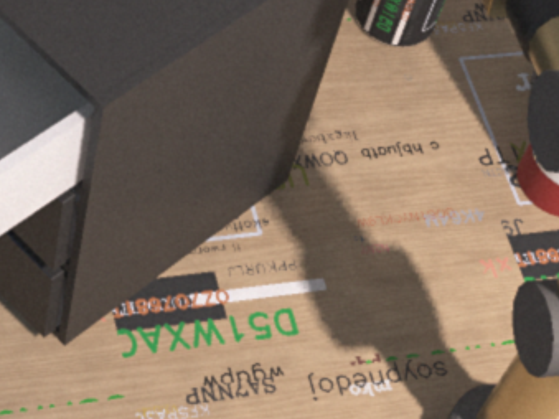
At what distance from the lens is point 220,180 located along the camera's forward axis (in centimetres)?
118.4

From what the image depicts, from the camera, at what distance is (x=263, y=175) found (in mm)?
1251

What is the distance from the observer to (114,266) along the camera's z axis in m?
1.142

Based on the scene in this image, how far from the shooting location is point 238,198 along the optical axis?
1.245 metres

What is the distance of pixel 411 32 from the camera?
4.569 feet

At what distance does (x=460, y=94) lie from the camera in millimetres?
1396

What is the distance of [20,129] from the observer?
3.394 ft
